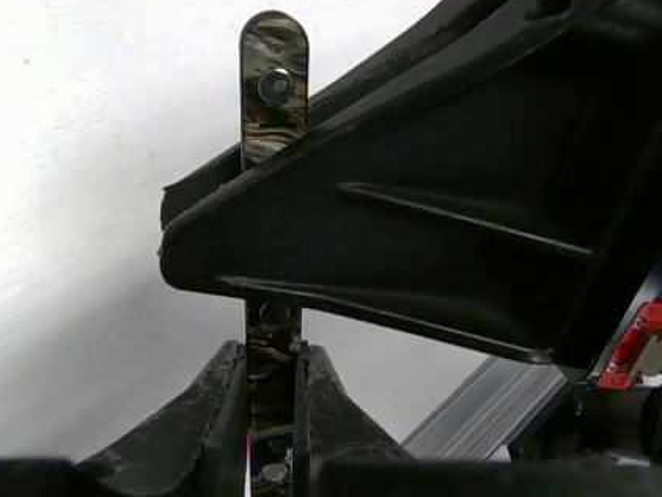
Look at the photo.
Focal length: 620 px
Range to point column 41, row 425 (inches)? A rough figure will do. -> 10 in, roughly.
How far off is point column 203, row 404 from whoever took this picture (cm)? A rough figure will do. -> 10 cm or so.
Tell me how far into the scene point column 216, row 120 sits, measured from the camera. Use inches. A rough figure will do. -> The depth is 13 in.
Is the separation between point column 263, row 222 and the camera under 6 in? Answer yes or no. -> yes
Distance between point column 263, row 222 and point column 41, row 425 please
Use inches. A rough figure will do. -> approx 8 in
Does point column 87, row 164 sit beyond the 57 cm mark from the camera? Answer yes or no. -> no
